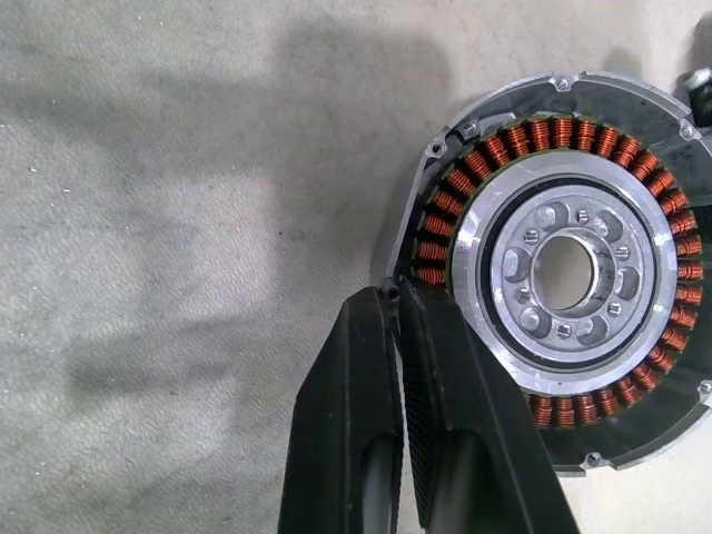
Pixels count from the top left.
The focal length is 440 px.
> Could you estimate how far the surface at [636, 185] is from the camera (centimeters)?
10.8
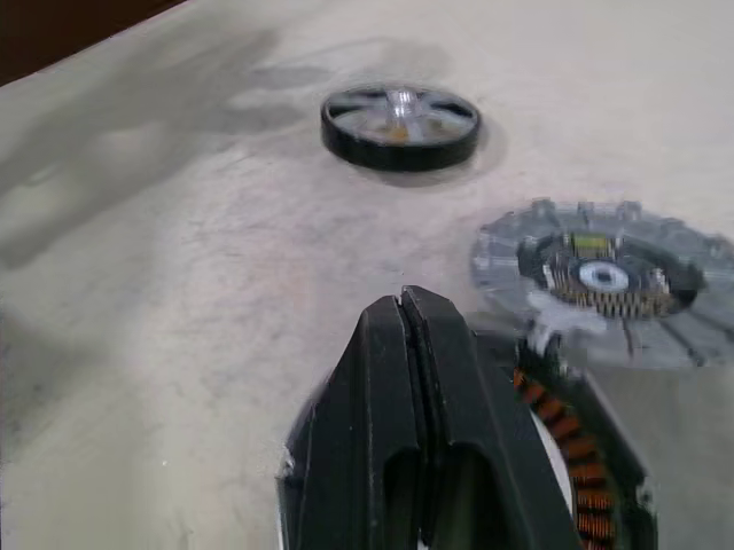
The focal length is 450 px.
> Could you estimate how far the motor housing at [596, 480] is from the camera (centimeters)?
10.8
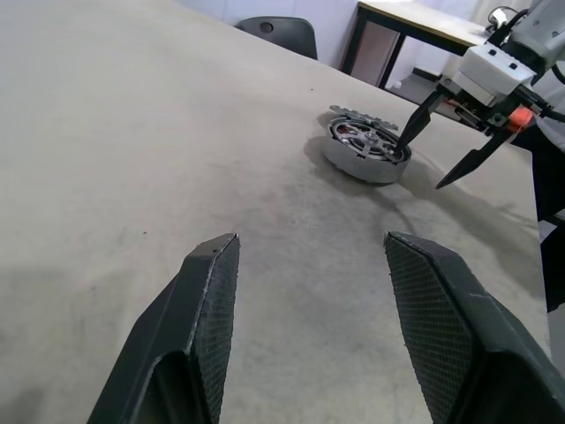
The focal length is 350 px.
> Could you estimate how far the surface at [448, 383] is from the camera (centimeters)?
6.8
